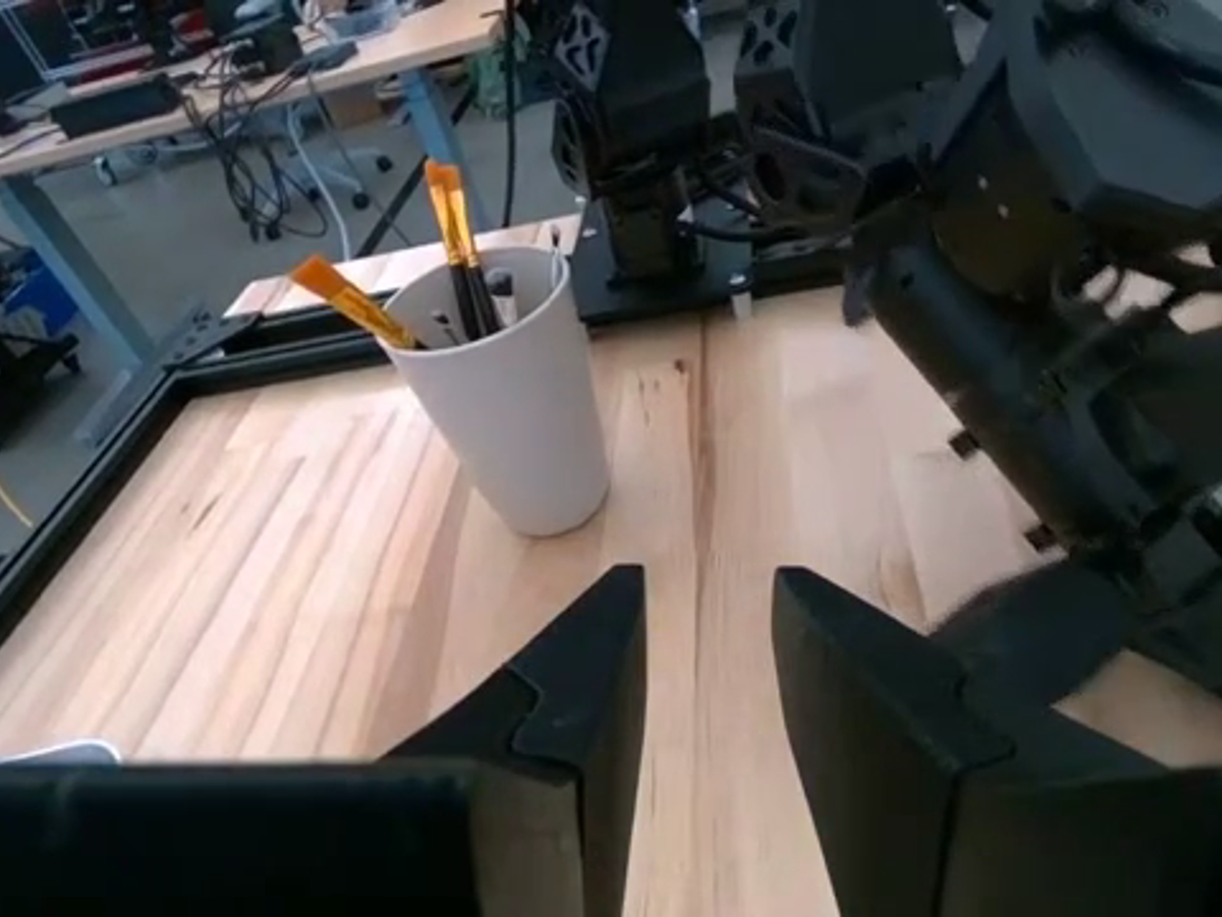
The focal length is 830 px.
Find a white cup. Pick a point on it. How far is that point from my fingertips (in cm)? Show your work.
Where the fingertips would meet: pixel (714, 610), depth ≈ 11.0 cm
White cup: pixel (505, 385), depth ≈ 33.8 cm
Forward = object depth − fingertip depth = 33.8 − 11.0 = 22.8 cm
Right of the fingertips ≈ -6.4 cm
Down from the fingertips ≈ -5.2 cm
Total distance = √(forward² + right² + down²) = √(22.8² + (-6.4)² + (-5.2)²) = 24.2 cm
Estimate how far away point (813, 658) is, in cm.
8.7
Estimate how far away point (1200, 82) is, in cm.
19.4
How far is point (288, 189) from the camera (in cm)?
342.0
